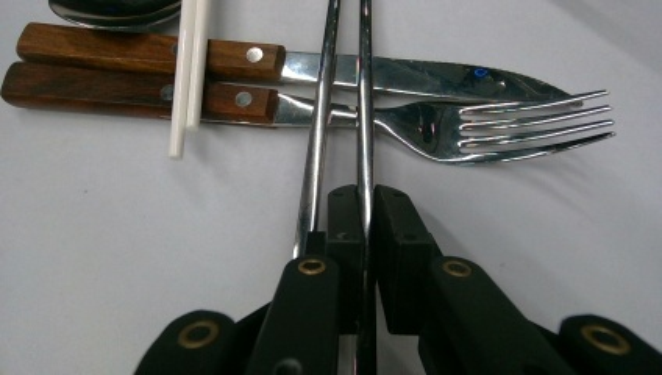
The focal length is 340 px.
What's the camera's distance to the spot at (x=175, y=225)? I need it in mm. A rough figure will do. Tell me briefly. 111 millimeters, roughly.
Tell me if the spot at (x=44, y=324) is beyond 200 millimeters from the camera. No
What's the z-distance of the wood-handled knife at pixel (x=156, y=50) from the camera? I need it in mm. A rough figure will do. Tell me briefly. It's 121 millimeters away.
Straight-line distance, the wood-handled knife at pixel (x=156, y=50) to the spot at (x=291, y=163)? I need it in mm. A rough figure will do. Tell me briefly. Approximately 63 millimeters.
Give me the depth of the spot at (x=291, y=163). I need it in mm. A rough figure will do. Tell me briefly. 117 millimeters.
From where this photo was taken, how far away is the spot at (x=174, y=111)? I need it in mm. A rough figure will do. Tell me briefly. I'd say 108 millimeters.
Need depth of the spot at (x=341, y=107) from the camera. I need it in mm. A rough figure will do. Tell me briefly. Roughly 115 millimeters.
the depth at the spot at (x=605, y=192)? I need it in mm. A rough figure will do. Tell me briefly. 116 millimeters.
